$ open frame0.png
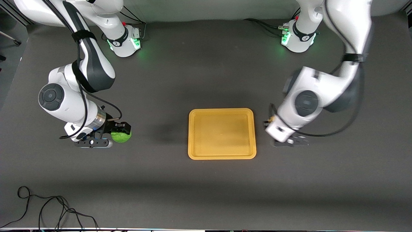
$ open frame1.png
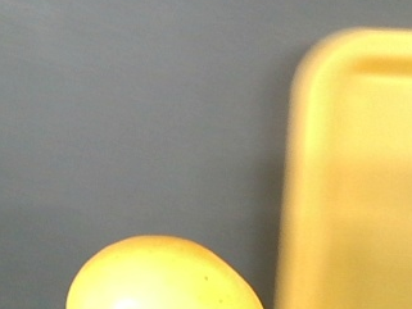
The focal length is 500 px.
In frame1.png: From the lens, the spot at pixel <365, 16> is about 30cm away.
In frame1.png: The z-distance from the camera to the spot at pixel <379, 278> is 32cm.
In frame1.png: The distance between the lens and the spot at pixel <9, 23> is 31cm.
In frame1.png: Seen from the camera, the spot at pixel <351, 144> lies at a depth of 30cm.
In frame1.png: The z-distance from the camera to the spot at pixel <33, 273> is 34cm.
